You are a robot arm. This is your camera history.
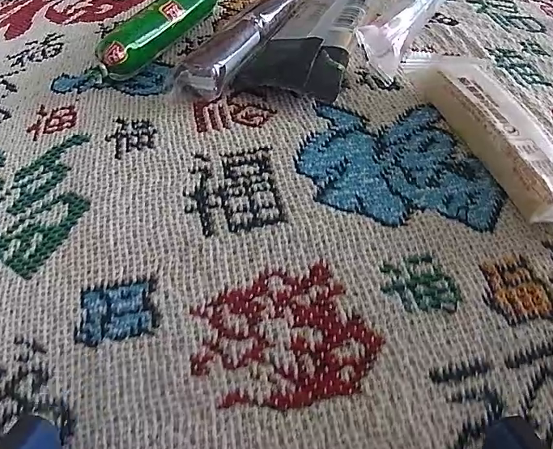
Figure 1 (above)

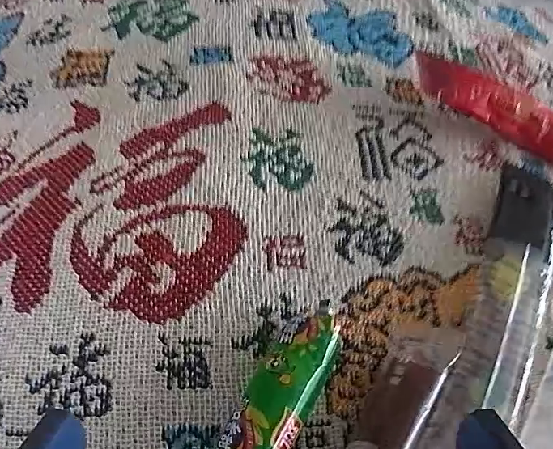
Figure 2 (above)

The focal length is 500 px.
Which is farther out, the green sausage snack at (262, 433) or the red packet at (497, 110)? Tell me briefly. Looks like the red packet.
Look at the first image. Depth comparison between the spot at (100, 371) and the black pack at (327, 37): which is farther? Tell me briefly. The black pack at (327, 37) is deeper.
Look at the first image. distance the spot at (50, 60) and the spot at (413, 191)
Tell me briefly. The distance is about 187 millimetres.
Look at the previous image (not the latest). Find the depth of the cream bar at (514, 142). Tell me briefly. Depth: 157 millimetres.
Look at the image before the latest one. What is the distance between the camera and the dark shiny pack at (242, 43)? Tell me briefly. The depth is 202 millimetres.
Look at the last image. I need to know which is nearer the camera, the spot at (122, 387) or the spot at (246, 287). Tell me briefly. It's the spot at (122, 387).
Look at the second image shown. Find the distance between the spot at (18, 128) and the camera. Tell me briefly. It's 229 millimetres away.
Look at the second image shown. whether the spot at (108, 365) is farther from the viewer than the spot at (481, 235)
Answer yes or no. No.
